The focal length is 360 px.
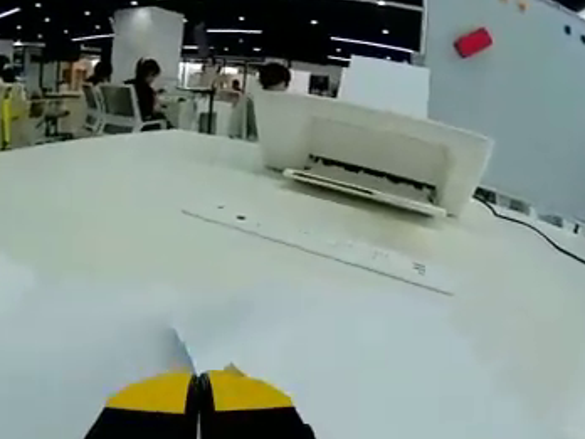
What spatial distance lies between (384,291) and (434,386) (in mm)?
109

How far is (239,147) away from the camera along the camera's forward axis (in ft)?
2.897

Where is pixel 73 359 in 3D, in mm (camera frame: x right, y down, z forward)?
(-107, 73, 144)

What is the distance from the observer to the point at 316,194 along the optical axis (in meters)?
0.545

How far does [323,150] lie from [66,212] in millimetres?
456

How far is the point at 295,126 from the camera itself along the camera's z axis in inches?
23.84

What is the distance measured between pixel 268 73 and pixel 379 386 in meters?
2.430

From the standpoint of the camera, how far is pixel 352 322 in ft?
0.780

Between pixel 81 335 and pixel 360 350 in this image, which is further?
pixel 360 350

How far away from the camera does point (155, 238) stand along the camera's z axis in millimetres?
301

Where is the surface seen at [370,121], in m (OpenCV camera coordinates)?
(0.134, -0.156, 0.560)

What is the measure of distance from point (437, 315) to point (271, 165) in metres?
0.471

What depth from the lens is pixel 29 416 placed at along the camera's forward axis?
0.103 meters

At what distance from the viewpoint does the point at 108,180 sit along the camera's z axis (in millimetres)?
436

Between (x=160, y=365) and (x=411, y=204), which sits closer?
(x=160, y=365)

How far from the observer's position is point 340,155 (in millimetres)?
639

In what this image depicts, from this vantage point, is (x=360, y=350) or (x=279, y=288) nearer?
(x=360, y=350)

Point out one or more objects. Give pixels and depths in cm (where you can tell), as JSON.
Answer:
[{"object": "whiteboard", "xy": [533, 108]}, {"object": "white table", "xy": [46, 226], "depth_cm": 27.2}, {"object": "white printer", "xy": [374, 153], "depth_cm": 61.3}, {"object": "flat keyboard", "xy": [318, 248], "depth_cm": 34.8}]
